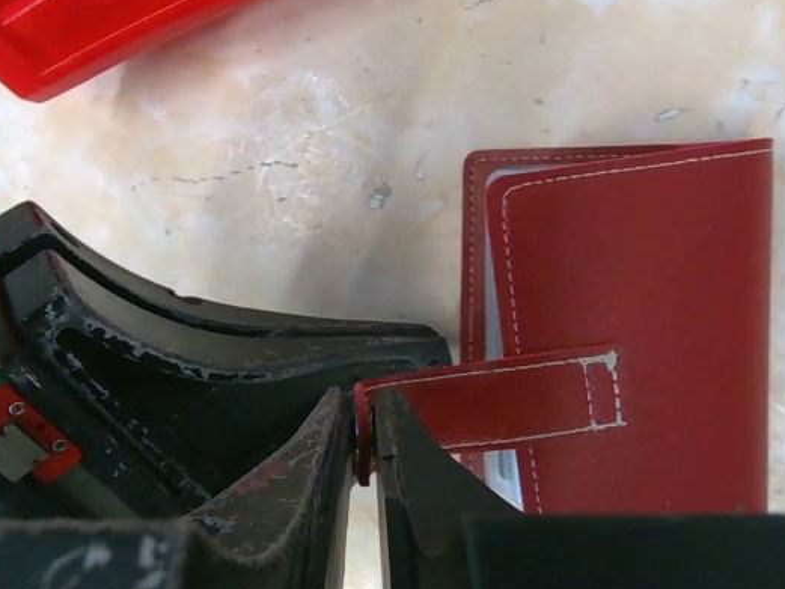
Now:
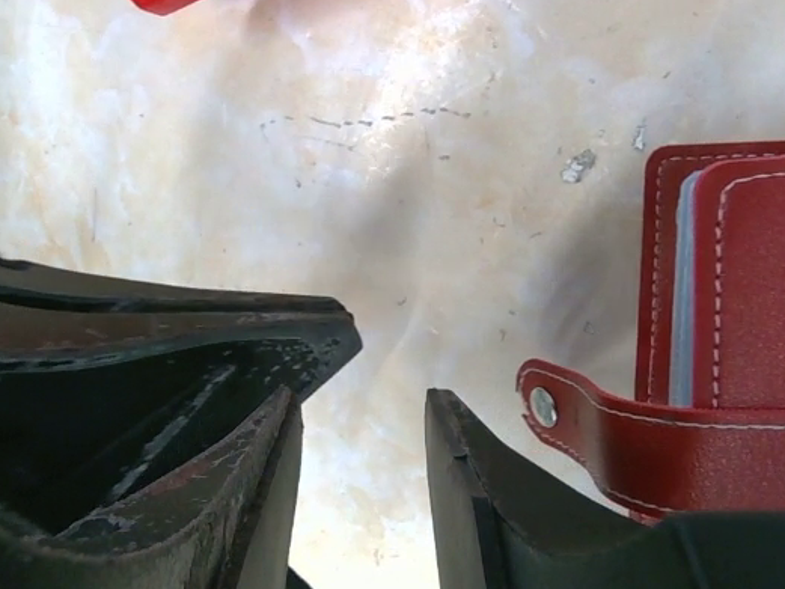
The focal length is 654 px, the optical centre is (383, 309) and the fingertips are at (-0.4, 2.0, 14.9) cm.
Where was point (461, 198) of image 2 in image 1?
[297, 230]
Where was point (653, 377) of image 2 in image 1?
[473, 338]
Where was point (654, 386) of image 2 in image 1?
[474, 345]
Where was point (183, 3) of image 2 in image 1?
[57, 92]
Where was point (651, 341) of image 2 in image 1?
[470, 310]
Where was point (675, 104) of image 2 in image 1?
[439, 145]
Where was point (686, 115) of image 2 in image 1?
[447, 152]
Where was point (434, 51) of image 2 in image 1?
[264, 119]
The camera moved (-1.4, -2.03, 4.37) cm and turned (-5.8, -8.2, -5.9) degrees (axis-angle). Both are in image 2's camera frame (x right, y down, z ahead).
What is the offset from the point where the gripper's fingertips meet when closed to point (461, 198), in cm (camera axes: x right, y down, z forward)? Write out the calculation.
Same point in image 1: (297, 230)
Lens distortion: small
Corrected for the turn = (297, 230) rotated by (5.8, 8.2, 5.9) degrees = (402, 159)
Parallax in x = 402 - 461 = -59 px
Pixels from centre = 402 - 383 = 19 px
Depth = (focal length · move right - pixels from centre · move ahead) / parallax = (654 · (-1.4) - 19 · 4.37) / (-59) = (-915.6 - 83.03) / (-59) = -998.63 / (-59) = 16.9 cm
Right of the camera = (x - centre x) · depth / focal length = (461 - 383) · 16.9 / 654 = 2.0 cm
Down from the camera = (y - centre y) · depth / focal length = (198 - 309) · 16.9 / 654 = -2.9 cm
Offset = (right, down, depth) - fingertips = (2.0, -2.9, 16.9) - (-0.4, 2.0, 14.9) = (2.4, -4.9, 2.0) cm
If I closed now, would that point be between the fingertips? no
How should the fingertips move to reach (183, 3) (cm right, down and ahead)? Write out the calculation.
Same point in image 1: (57, 92)
Lens distortion: small
Corrected for the turn = (57, 92) rotated by (5.8, 8.2, 5.9) degrees = (182, 3)
Parallax in x = 182 - 183 = -1 px, too small to triangulate
Depth ≈ 17.3 cm
Right of the camera ≈ -5.4 cm
Down from the camera ≈ -8.2 cm
Offset = (right, down, depth) - fingertips = (-5.4, -8.2, 17.3) - (-0.4, 2.0, 14.9) = (-5.0, -10.2, 2.4) cm
If I closed now, would that point be between the fingertips? no
